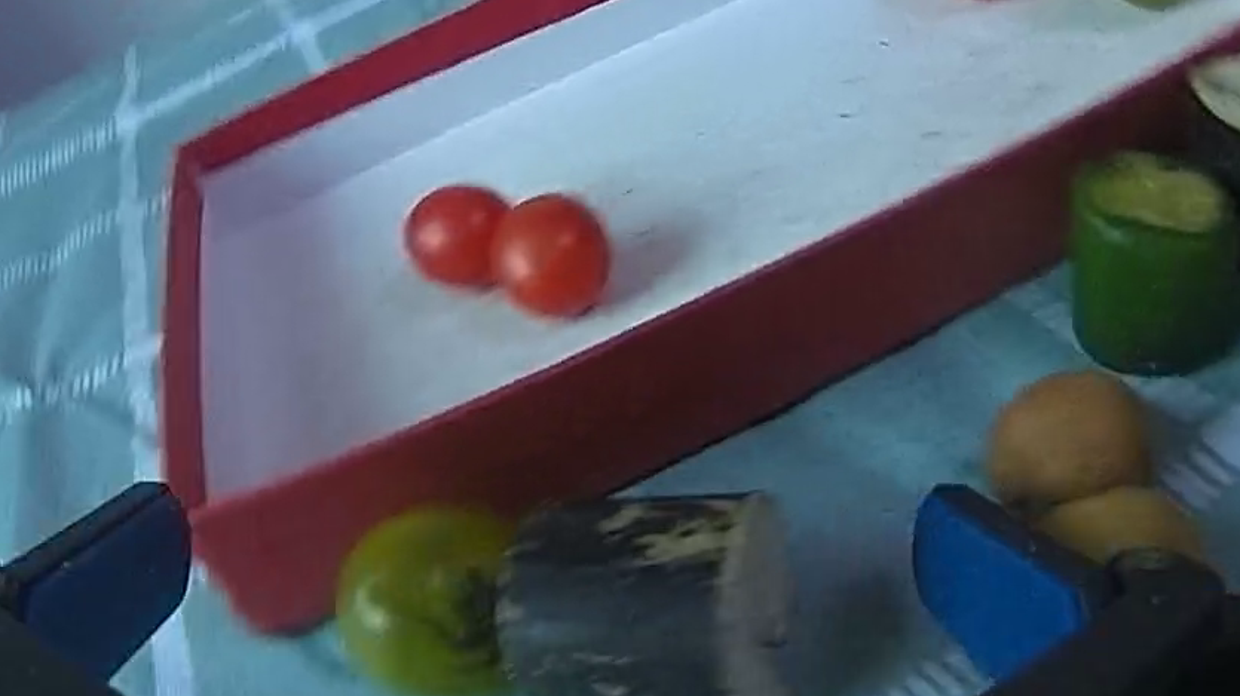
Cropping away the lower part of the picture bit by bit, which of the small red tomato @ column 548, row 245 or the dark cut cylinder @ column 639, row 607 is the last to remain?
The small red tomato

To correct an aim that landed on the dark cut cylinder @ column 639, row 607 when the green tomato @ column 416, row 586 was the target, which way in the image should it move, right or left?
Left

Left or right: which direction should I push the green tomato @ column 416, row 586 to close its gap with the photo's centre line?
Right

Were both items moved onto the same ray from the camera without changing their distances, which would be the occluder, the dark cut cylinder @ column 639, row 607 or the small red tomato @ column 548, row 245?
The dark cut cylinder

